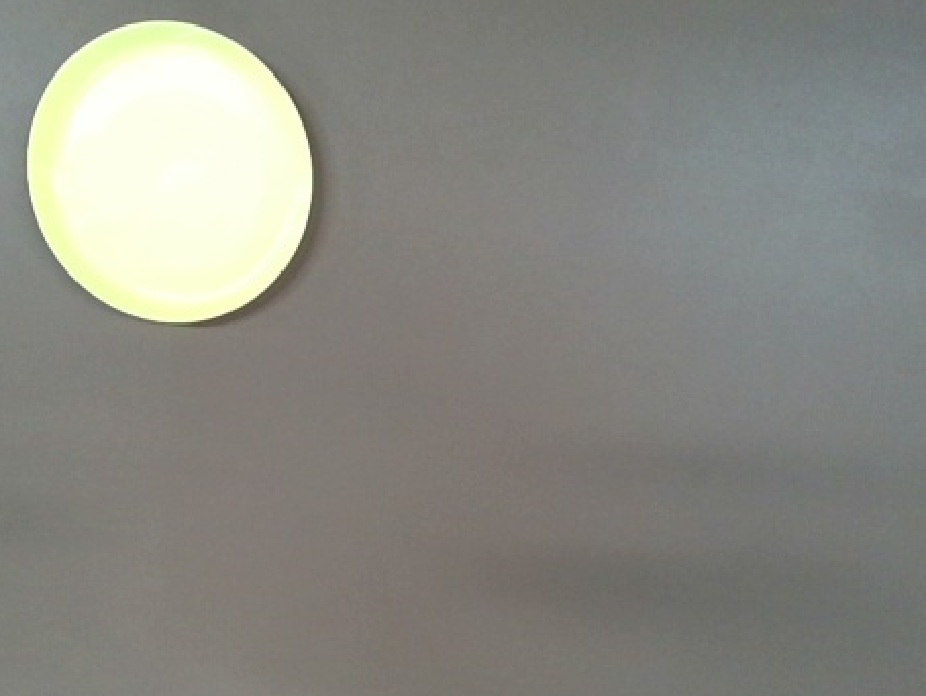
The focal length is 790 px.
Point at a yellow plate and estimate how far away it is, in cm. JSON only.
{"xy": [168, 160], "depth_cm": 51.8}
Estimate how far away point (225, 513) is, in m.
0.58
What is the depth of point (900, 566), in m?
0.58
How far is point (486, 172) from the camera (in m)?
0.52
